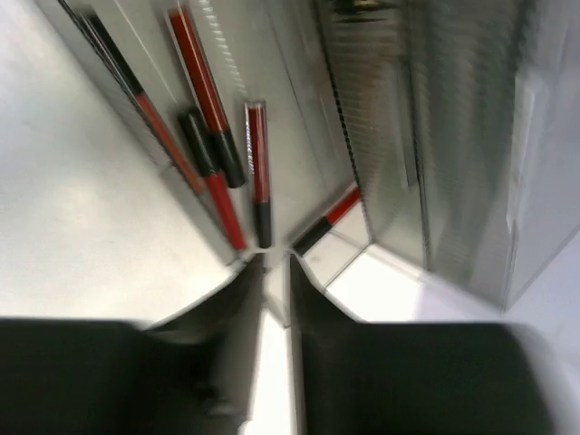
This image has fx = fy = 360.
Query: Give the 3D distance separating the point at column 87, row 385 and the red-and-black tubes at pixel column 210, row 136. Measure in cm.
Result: 19.2
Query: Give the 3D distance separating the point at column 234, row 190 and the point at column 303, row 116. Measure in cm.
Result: 7.5
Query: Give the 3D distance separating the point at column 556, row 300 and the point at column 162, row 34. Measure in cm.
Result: 45.0
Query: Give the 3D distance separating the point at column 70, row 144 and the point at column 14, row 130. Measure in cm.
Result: 2.3
